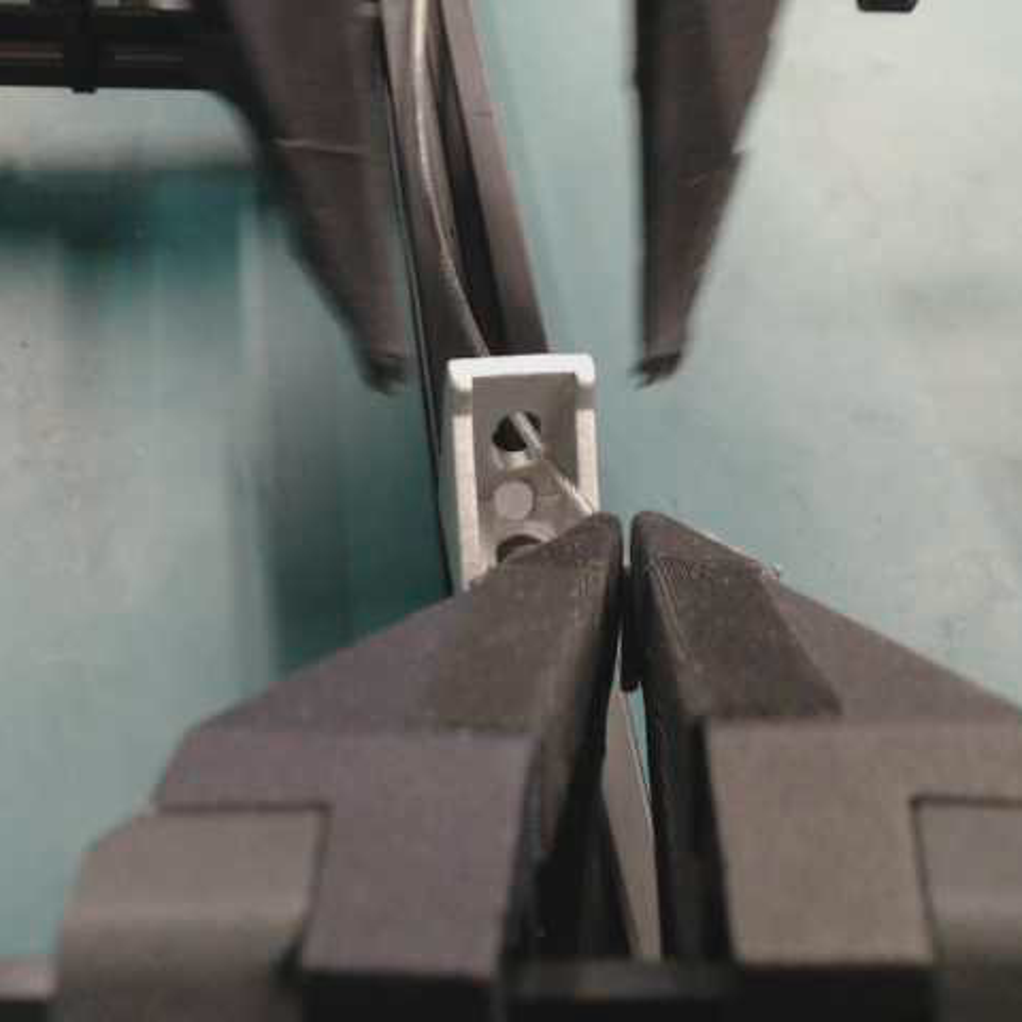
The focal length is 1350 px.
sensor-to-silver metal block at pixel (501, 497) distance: 184 mm
